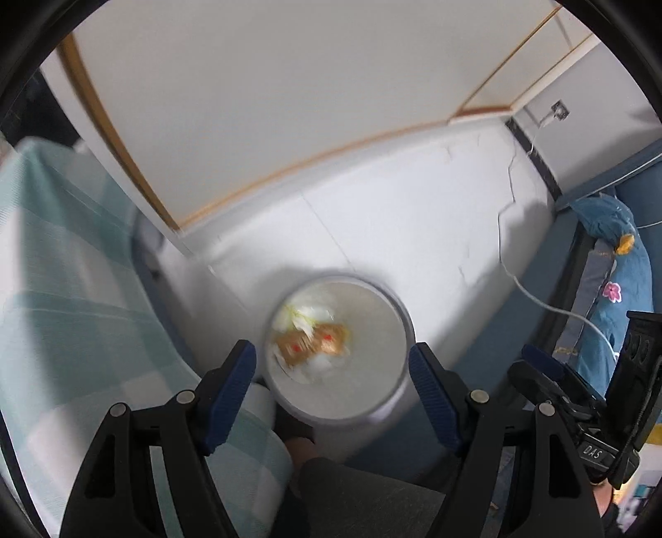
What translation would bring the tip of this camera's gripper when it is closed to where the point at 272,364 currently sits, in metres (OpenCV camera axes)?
(-0.075, 0.074, 0.184)

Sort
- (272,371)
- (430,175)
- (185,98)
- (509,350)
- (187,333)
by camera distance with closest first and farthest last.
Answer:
(185,98) < (272,371) < (509,350) < (187,333) < (430,175)

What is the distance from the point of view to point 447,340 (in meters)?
0.598

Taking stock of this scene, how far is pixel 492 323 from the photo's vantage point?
0.573 m

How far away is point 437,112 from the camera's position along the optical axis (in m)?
0.521

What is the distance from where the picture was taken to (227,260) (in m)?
0.522

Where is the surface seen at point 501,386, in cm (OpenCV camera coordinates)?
(30.4, 18.5, 34.9)

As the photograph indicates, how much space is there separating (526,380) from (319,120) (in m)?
0.420

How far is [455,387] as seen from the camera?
77mm

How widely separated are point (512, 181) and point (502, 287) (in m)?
0.509

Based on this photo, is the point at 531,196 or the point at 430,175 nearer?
the point at 430,175

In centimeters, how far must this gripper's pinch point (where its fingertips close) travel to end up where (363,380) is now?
28.7

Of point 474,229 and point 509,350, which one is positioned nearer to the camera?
point 509,350

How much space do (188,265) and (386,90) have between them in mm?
529

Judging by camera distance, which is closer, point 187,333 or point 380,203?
point 187,333

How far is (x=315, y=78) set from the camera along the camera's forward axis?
246 mm

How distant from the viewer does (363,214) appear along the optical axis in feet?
2.008

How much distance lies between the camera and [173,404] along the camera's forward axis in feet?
0.209

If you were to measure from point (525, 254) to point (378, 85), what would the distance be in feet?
2.620

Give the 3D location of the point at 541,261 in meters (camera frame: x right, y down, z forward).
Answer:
(0.703, -0.068, 0.628)

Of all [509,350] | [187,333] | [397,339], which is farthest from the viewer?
[187,333]

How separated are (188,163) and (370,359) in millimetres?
406

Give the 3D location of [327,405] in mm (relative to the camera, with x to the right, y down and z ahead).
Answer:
(-3, 171, 323)

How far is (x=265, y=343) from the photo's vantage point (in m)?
0.294

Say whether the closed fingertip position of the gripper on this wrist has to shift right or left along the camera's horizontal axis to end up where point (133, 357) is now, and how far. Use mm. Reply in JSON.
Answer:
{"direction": "left", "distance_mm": 174}

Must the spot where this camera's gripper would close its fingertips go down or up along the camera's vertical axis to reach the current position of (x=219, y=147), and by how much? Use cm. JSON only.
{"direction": "up", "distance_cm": 21.1}

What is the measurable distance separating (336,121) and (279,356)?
1.444 feet
